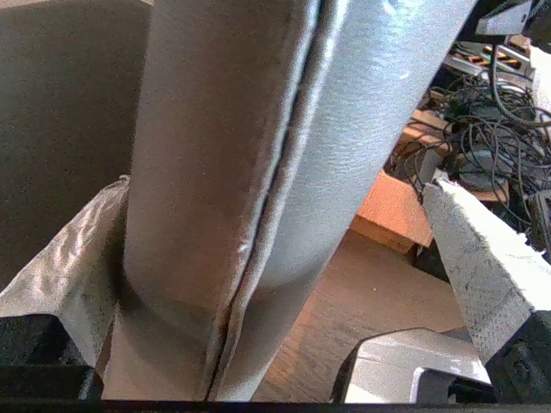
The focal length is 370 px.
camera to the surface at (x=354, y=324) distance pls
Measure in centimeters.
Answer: 82.3 centimeters
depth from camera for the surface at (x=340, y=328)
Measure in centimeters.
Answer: 82.1 centimeters
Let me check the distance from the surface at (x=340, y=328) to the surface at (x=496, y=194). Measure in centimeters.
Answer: 46.3 centimeters
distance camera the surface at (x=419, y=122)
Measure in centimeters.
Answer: 97.6 centimeters
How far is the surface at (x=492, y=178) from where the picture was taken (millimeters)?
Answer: 840 millimeters
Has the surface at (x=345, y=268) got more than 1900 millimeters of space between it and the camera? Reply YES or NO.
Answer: NO
